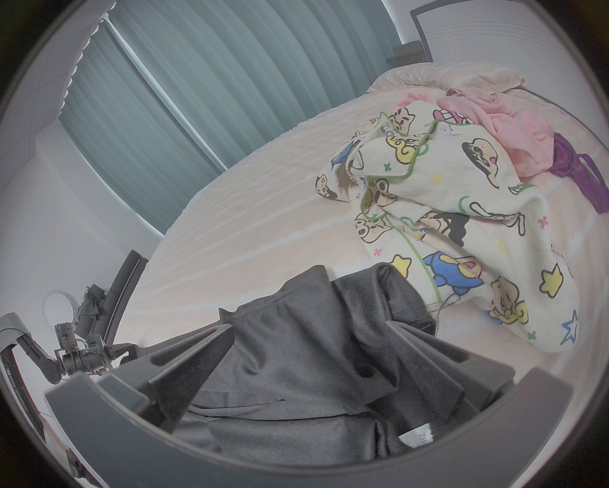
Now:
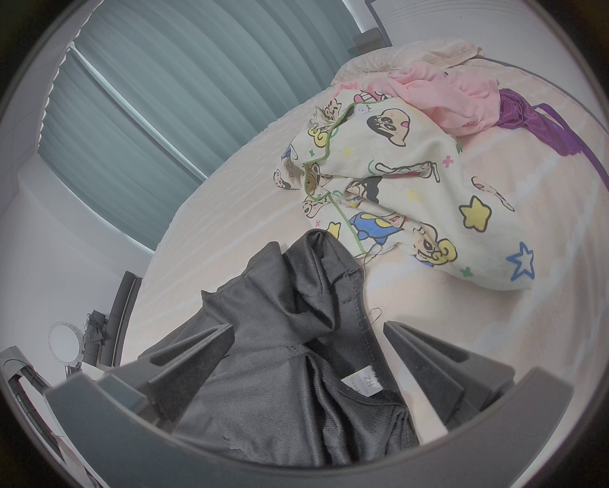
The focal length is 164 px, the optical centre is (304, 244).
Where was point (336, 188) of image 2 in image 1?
[405, 214]
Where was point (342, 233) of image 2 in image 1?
[412, 272]
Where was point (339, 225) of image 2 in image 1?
[408, 261]
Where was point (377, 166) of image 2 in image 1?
[472, 205]
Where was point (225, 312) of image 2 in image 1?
[249, 341]
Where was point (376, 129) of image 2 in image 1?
[474, 161]
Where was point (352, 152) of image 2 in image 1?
[442, 180]
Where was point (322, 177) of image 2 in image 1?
[382, 195]
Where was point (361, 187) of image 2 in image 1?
[442, 222]
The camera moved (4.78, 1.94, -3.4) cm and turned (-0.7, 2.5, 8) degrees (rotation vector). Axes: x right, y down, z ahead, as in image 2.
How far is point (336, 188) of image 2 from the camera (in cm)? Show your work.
In image 1: (405, 214)
Lens distortion: too large to triangulate
Estimated depth ≈ 17.1 cm
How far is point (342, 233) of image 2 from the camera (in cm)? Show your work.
In image 1: (412, 272)
Lens distortion: too large to triangulate
Estimated depth ≈ 15.3 cm
